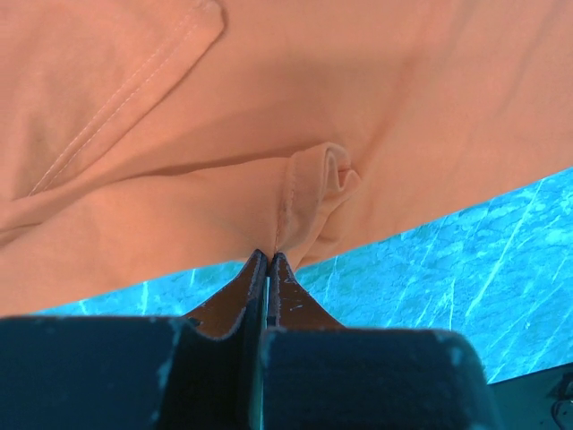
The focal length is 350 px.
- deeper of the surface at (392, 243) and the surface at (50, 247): The surface at (392, 243).
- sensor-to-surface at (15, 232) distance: 20.1 centimeters.
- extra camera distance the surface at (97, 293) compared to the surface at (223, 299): 13.1 centimeters.
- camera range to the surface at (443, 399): 2.9 centimeters.
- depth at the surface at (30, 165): 18.0 centimeters.
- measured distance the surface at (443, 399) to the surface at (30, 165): 21.3 centimeters.
